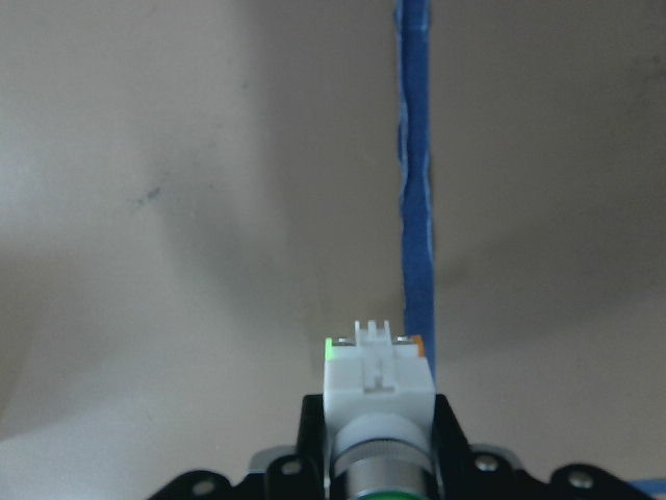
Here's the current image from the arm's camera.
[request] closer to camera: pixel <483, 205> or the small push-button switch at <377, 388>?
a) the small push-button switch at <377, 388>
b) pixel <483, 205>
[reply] a)
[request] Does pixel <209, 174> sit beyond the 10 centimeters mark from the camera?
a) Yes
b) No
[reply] a)
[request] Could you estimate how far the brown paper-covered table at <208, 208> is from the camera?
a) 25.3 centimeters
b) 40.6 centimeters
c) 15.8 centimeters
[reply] c)
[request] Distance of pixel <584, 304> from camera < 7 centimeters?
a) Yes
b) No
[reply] b)
